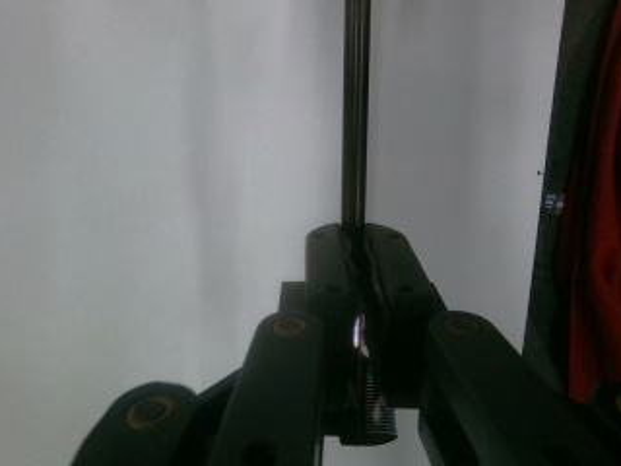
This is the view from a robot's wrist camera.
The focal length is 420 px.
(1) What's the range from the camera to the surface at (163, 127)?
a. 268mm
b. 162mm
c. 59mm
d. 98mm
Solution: b. 162mm
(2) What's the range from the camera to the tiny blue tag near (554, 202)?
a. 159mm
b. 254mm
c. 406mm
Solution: b. 254mm
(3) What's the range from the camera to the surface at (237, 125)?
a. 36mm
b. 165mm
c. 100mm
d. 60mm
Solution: b. 165mm
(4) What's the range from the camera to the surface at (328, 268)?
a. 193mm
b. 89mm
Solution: b. 89mm
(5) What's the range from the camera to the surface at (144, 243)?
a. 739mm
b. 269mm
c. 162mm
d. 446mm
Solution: c. 162mm
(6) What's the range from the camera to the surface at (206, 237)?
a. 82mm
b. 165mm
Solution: b. 165mm
